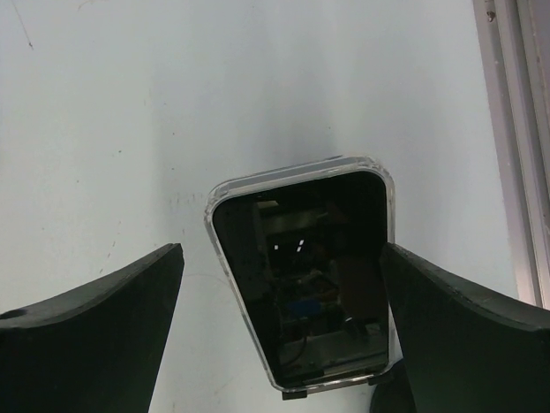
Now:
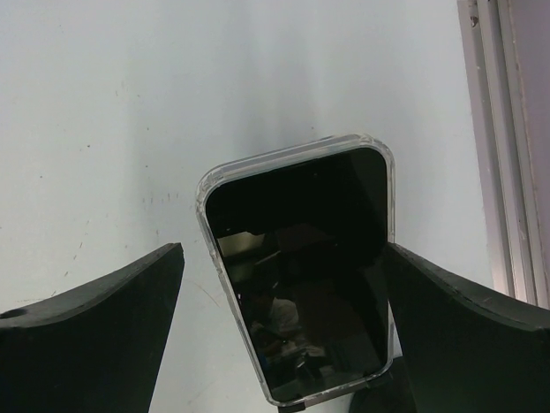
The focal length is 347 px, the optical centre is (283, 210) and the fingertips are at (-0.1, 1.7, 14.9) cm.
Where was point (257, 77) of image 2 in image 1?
[274, 86]
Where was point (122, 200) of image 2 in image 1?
[150, 201]
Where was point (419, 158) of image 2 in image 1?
[437, 157]
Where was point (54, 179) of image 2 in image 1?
[89, 182]
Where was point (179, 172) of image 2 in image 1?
[202, 174]
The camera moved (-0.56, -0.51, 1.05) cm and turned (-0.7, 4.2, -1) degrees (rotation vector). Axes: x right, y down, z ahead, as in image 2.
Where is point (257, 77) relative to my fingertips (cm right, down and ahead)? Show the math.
In image 1: (274, 86)
Lens distortion: small
Corrected for the turn = (274, 86) rotated by (0.7, -4.2, 1) degrees = (251, 80)
Shift in x = 251 - 257 = -6 px, too small to triangulate
Estimated depth ~ 29.8 cm
Right of the camera = (x - centre x) * depth / focal length = (257 - 283) * 29.8 / 347 = -2.2 cm
Down from the camera = (y - centre y) * depth / focal length = (77 - 210) * 29.8 / 347 = -11.4 cm
From the fingertips = (right, down, depth) - fingertips = (-2.2, -11.4, 29.8) - (-0.1, 1.7, 14.9) = (-2.1, -13.1, 14.9) cm
Between the fingers? no
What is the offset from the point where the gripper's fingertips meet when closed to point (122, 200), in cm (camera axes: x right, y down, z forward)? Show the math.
In image 1: (150, 201)
Lens distortion: small
Corrected for the turn = (150, 201) rotated by (0.7, -4.2, 1) degrees = (120, 194)
Shift in y = 194 - 200 = -6 px, too small to triangulate
Estimated depth ~ 28.9 cm
Right of the camera ~ -13.6 cm
Down from the camera ~ -0.8 cm
From the fingertips = (right, down, depth) - fingertips = (-13.6, -0.8, 28.9) - (-0.1, 1.7, 14.9) = (-13.5, -2.5, 14.0) cm
Between the fingers? no
